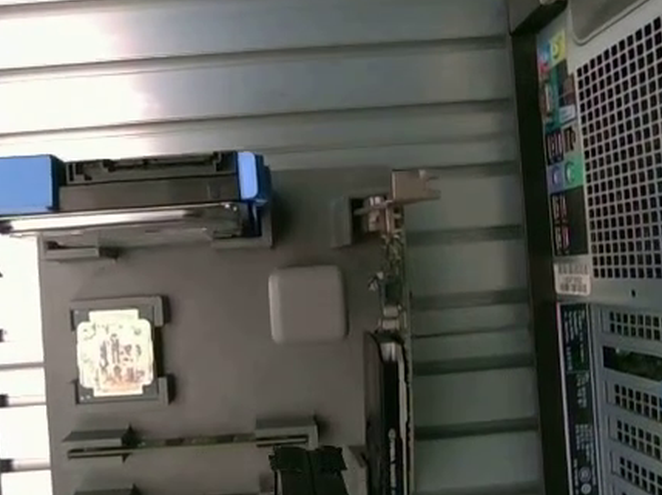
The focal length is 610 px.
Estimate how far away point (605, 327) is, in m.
0.342
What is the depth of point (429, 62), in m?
0.374
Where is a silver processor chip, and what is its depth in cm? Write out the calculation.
Location: (116, 358)
Endpoints: (115, 310), (115, 395)
Size in the image = 395 - 310 = 85 px
True size ≈ 4.9 cm
Depth = focal length · true size / size in the image = 610 · 4.9 / 85 = 35.2 cm
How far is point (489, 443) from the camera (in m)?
0.371
